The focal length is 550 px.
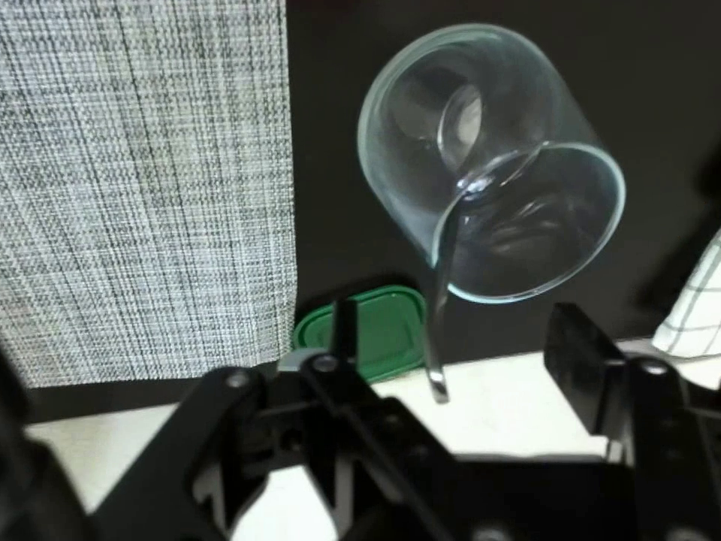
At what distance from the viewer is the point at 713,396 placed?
0.123 meters

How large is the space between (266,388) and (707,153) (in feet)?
1.080

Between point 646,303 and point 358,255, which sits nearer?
point 358,255

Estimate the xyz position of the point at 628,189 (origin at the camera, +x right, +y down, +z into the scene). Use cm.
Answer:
(16.4, -5.0, 34.1)

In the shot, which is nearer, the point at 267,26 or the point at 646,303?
the point at 267,26

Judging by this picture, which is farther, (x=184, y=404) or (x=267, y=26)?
(x=267, y=26)

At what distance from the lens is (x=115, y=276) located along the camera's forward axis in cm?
29.9

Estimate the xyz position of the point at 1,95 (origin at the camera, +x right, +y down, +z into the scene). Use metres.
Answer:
(-0.149, -0.072, 0.227)

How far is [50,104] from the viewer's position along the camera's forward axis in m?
0.233

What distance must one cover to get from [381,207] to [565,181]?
0.131 m

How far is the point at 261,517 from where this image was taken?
1.122ft

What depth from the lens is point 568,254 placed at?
20.6 centimetres

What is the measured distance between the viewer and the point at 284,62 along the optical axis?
24.4cm

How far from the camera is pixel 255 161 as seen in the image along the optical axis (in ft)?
0.893

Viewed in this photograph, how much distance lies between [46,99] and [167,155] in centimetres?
5.3

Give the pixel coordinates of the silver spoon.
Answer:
[438, 300]

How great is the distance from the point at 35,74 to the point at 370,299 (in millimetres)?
215

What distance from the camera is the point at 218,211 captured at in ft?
0.938
